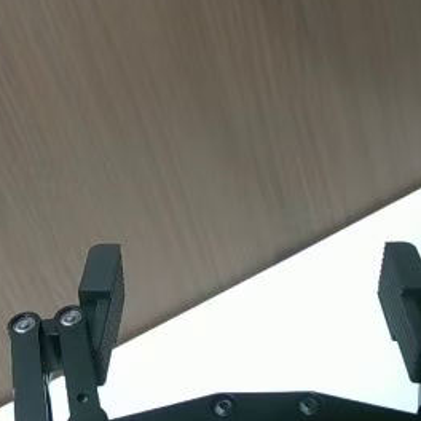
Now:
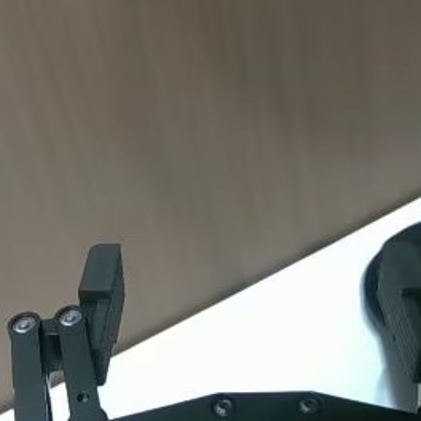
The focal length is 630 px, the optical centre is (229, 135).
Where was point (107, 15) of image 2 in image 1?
out of view
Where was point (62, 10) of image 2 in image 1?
out of view
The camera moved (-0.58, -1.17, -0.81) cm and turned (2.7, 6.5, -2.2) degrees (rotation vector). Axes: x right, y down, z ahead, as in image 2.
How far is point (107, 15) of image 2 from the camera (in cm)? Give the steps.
Same point in image 1: out of view, so can't triangulate
Depth ≈ 35.2 cm
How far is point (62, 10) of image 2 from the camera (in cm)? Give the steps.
Same point in image 1: out of view, so can't triangulate
Depth ≈ 33.8 cm
